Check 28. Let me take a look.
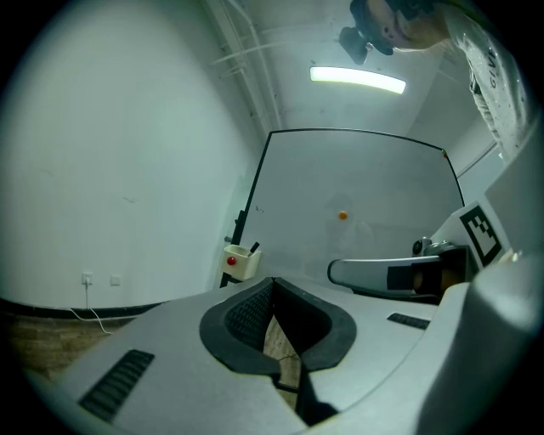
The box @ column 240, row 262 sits 46 cm from the camera.
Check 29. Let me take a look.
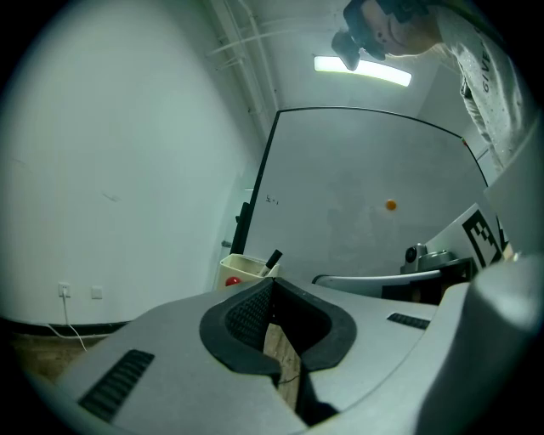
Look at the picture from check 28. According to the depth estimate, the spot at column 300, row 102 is 205 cm from the camera.
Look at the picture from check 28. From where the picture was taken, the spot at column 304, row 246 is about 52 cm away.
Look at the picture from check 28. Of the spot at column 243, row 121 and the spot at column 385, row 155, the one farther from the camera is the spot at column 243, row 121.
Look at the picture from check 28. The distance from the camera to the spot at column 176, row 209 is 126 cm.
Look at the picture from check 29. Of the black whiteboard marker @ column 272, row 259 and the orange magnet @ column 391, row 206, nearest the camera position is the black whiteboard marker.
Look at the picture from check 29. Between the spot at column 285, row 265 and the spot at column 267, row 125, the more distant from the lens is the spot at column 267, row 125.
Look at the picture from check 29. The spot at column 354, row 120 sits 46 cm from the camera.
